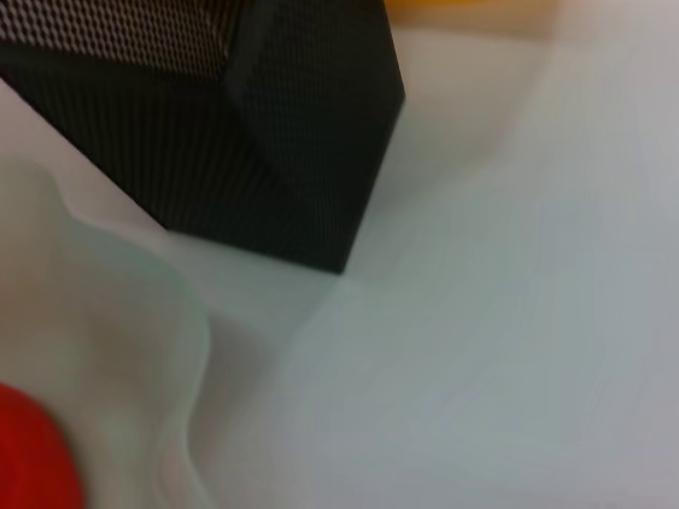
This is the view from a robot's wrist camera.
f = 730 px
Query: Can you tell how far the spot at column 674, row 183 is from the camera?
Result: 23.2 cm
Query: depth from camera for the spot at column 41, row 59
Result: 15.9 cm
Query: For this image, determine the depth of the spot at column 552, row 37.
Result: 26.1 cm
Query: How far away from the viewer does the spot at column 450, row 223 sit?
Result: 24.5 cm
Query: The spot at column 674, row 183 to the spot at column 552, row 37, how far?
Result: 6.8 cm
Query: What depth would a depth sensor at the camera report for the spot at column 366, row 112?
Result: 22.7 cm
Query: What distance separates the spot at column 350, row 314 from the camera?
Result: 24.1 cm
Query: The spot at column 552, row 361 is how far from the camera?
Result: 22.1 cm
